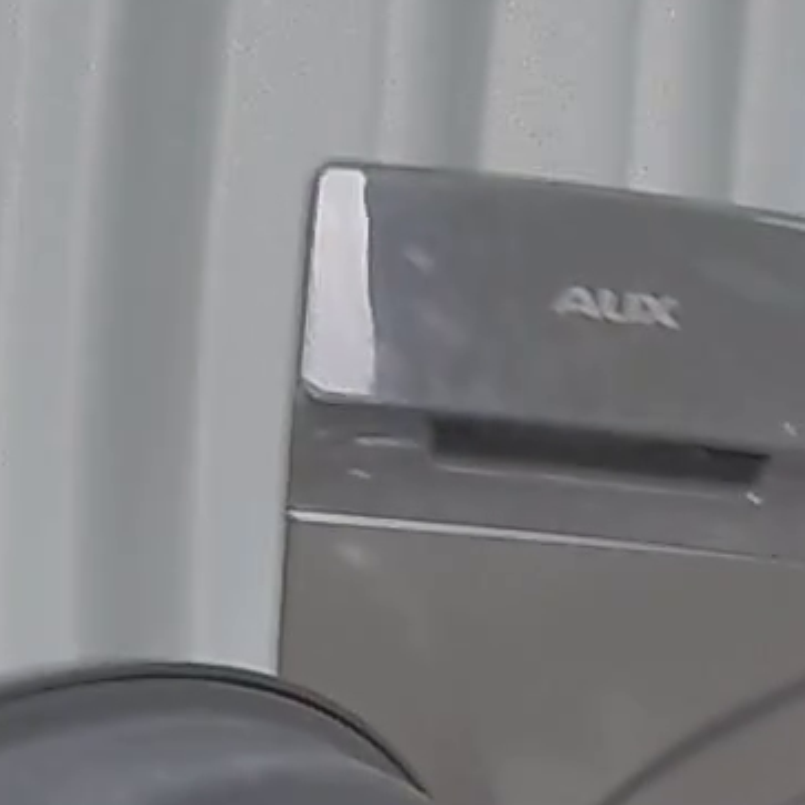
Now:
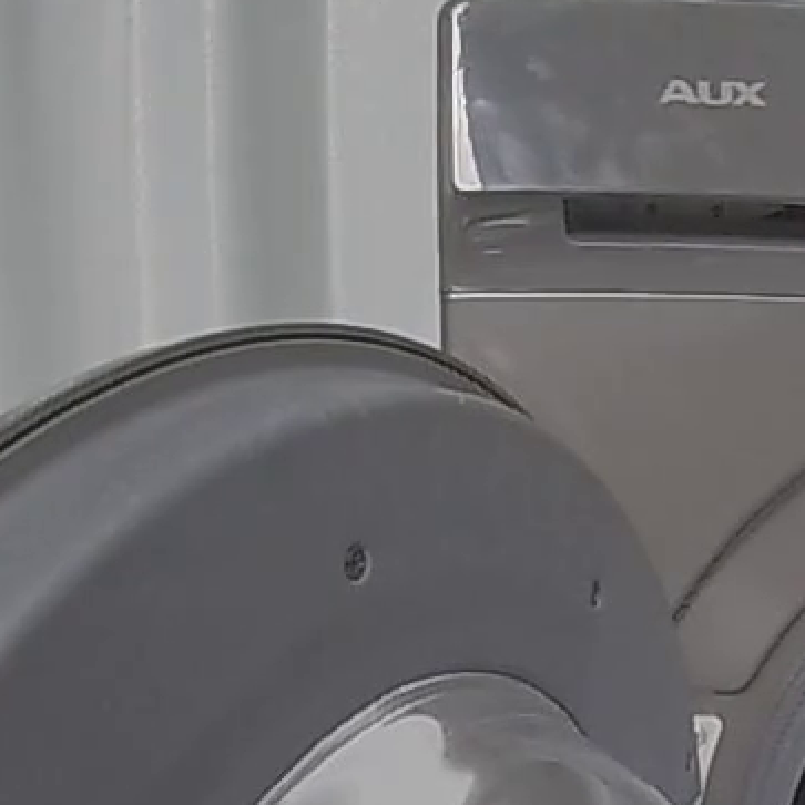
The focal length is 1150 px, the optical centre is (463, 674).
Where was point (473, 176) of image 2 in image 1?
[334, 381]
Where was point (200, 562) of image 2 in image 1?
out of view
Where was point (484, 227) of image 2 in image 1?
[344, 446]
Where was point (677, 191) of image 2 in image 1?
[566, 419]
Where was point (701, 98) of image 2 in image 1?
[603, 310]
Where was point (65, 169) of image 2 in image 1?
out of view
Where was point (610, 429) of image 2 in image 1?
[466, 682]
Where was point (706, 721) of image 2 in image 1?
out of view
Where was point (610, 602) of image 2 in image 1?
out of view
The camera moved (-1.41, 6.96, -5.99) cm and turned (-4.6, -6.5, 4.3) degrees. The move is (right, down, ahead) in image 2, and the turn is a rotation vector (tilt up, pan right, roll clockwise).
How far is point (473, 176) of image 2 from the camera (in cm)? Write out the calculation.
Same point in image 1: (334, 381)
Lens distortion: too large to triangulate
Estimated depth ≈ 43.3 cm
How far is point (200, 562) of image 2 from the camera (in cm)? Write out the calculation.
Same point in image 1: out of view, so can't triangulate
Estimated depth ≈ 20.3 cm
